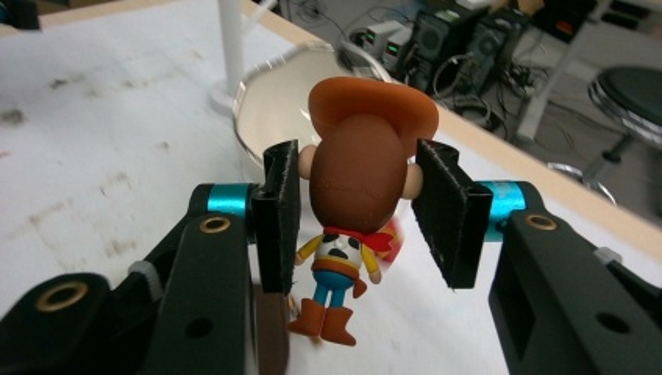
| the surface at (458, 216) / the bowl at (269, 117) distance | 23 cm |
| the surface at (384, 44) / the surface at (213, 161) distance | 163 cm |
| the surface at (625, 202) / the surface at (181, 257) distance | 174 cm |
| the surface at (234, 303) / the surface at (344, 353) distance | 20 cm |
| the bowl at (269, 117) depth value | 29 cm |
